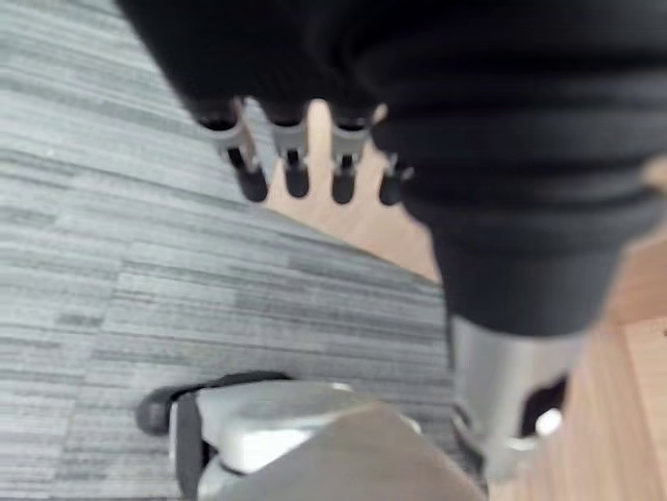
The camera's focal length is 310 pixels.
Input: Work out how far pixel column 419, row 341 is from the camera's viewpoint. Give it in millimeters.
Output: 555
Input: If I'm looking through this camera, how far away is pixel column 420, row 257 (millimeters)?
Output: 489
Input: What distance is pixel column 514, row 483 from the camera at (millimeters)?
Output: 464
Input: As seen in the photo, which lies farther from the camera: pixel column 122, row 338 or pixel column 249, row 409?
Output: pixel column 122, row 338
